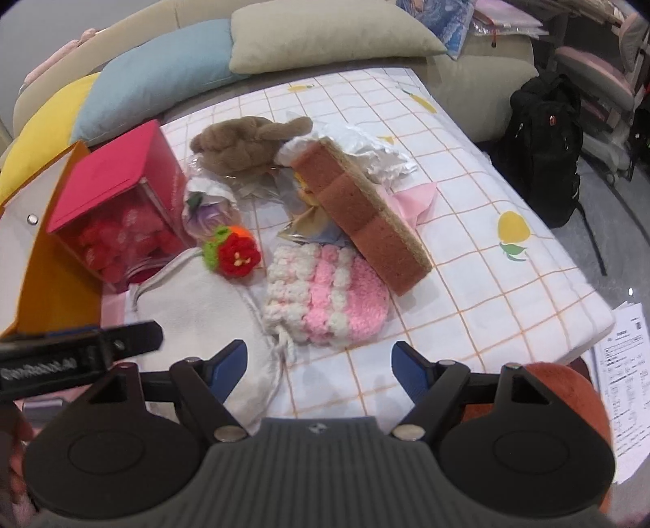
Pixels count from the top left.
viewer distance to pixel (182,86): 0.482 meters
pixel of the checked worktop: (467,260)
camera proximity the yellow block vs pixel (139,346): no yellow block in this image
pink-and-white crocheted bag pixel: (325,297)
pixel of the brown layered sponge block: (362,215)
